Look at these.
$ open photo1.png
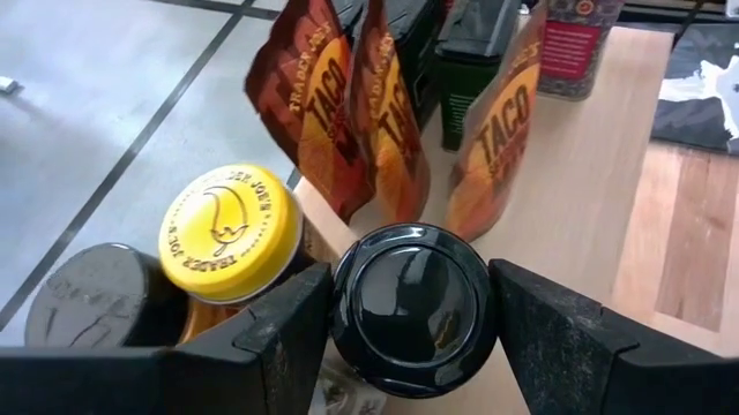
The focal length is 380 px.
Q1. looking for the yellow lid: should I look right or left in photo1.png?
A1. Left

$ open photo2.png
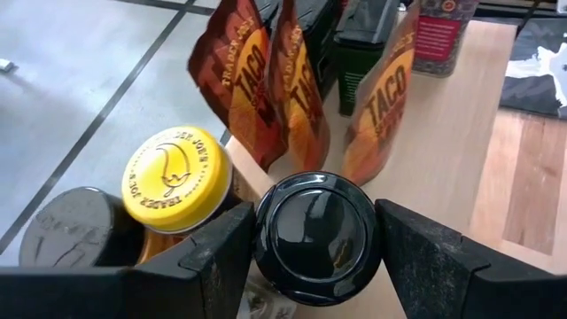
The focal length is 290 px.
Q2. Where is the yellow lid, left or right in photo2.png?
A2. Left

